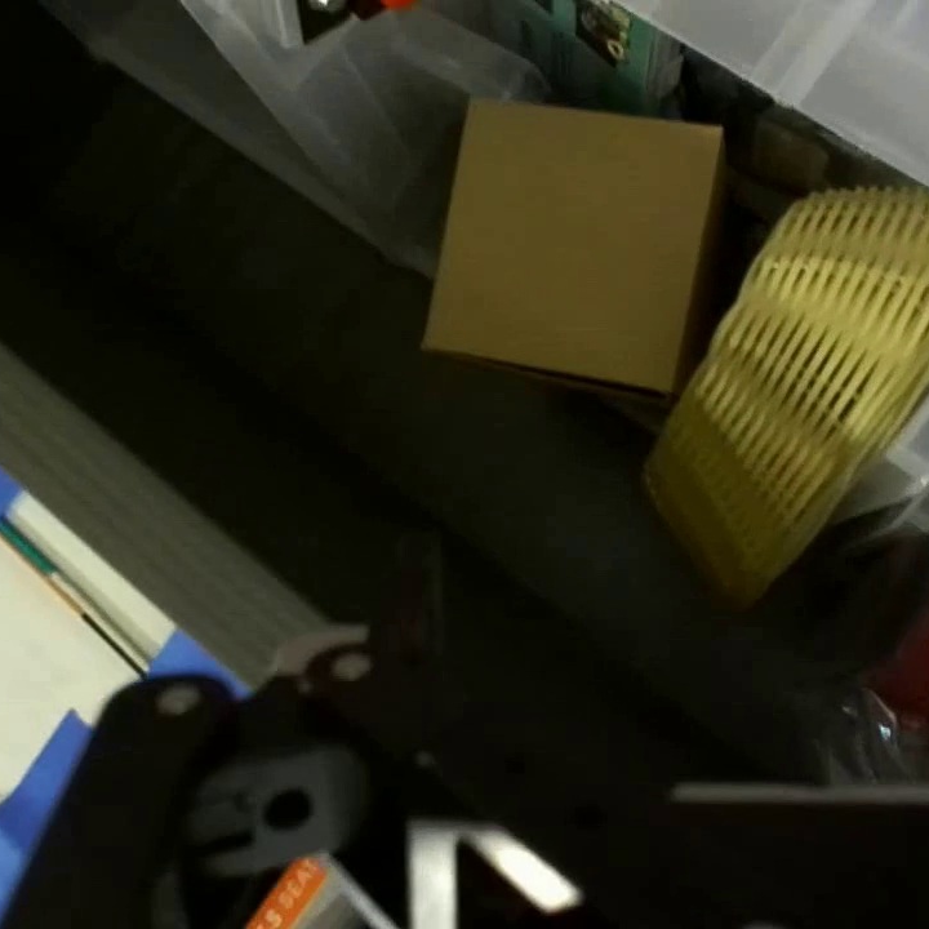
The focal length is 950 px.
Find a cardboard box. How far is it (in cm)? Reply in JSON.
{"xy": [576, 244], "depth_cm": 36.1}
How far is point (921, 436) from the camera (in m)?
0.260
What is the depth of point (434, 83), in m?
0.399
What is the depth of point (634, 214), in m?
0.358
